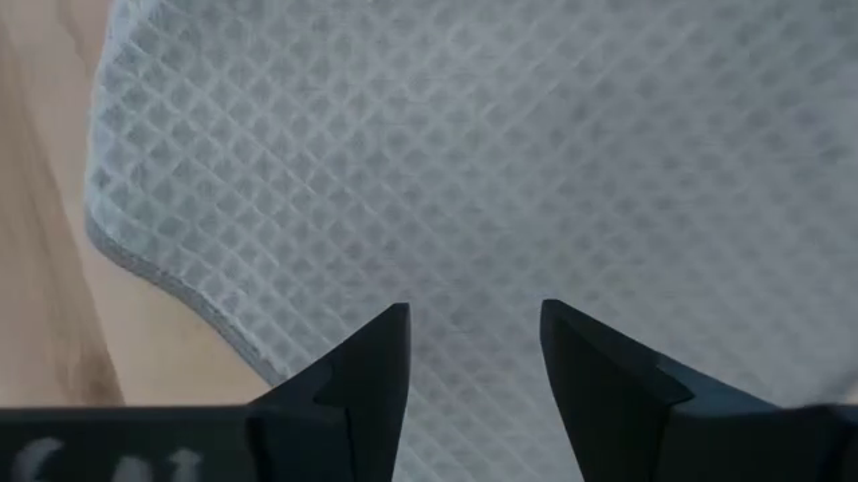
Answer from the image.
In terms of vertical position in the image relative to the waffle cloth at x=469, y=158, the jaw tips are further down.
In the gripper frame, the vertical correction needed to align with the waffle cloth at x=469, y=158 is 1.5 in up.
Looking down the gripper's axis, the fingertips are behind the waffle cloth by 0.9 in.
